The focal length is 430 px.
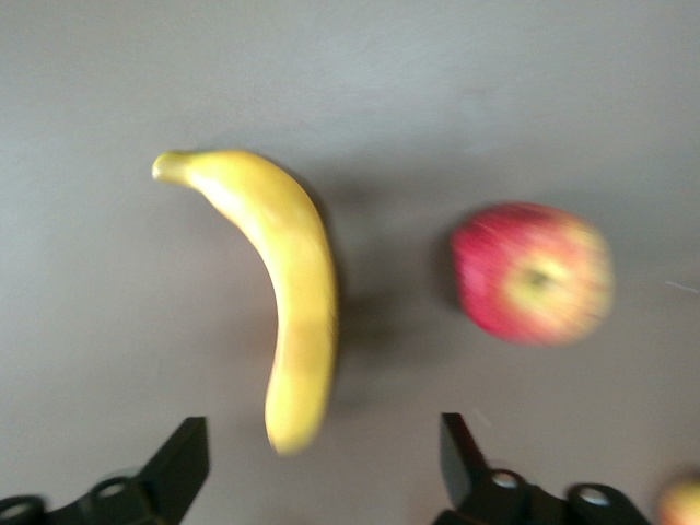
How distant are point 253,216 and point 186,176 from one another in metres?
0.04

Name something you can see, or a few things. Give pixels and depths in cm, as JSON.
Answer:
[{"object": "banana", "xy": [295, 295], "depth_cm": 22.6}, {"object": "apple", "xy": [533, 273], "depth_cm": 19.1}]

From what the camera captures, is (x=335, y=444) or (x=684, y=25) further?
(x=335, y=444)

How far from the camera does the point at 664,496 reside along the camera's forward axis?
0.30m

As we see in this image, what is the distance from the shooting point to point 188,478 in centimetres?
13.3

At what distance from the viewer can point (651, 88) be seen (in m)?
0.22

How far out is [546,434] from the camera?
287 mm

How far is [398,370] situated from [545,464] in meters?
0.13

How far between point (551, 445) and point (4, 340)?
0.37 metres

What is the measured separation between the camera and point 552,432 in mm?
287

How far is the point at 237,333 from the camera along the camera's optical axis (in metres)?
0.27

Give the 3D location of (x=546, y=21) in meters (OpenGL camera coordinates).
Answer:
(0.097, 0.124, -0.211)

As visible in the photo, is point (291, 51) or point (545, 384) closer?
point (291, 51)

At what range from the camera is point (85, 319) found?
26.4 cm

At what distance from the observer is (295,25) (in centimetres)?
21.3

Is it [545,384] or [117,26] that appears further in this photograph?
[545,384]

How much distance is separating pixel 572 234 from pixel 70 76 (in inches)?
10.38

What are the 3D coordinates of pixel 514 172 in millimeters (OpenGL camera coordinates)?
(89, 53, -234)
